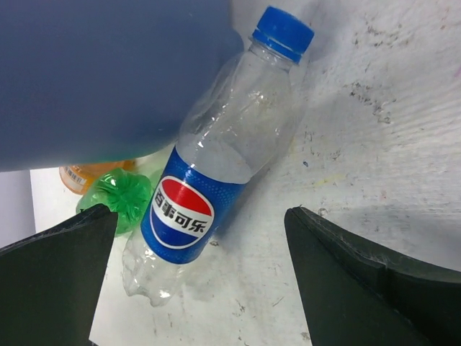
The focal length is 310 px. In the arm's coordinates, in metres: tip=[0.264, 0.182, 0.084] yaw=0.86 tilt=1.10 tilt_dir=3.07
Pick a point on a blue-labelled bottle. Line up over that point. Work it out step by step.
Blue-labelled bottle: at (191, 202)
Spot straight below the gripper: (295, 194)
Error right in the picture ≈ -0.041 m
Error up in the picture ≈ -0.005 m
Picture right, in the arm's axes = (cos(yaw), sin(yaw)) = (cos(0.86), sin(0.86)) = (0.652, 0.758)
Picture up, in the arm's axes = (-sin(yaw), cos(yaw)) = (-0.758, 0.652)
Move = error right * picture right + error up * picture up = -0.041 * (0.652, 0.758) + (-0.005) * (-0.758, 0.652) = (-0.023, -0.034) m
New position = tip + move = (0.264, 0.182) + (-0.023, -0.034) = (0.241, 0.148) m
Length of the move = sqrt((-0.023)^2 + (-0.034)^2) = 0.041 m
Lined up before moving (within 0.02 m)? 0.041 >= 0.02, so no
